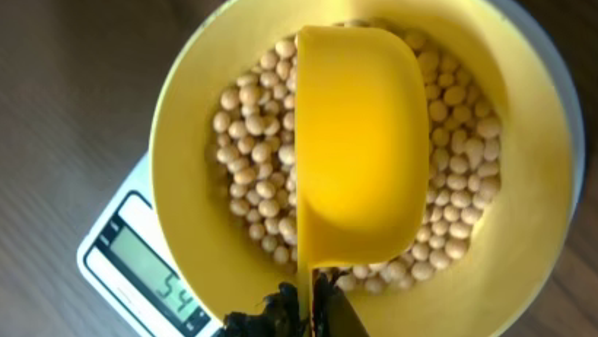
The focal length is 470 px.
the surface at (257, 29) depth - 14.5cm
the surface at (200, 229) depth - 15.9cm
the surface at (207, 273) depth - 15.4cm
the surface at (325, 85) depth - 9.9cm
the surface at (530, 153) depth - 13.8cm
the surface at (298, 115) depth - 9.7cm
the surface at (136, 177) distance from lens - 21.6cm
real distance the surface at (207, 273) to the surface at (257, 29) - 7.9cm
